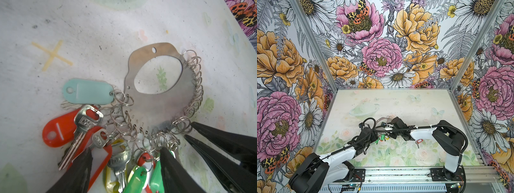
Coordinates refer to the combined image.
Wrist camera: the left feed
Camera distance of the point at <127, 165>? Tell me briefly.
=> Looks like 12 cm.
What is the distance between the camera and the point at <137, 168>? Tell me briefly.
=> About 12 cm from the camera.
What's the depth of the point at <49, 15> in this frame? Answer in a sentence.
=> I'd say 10 cm.
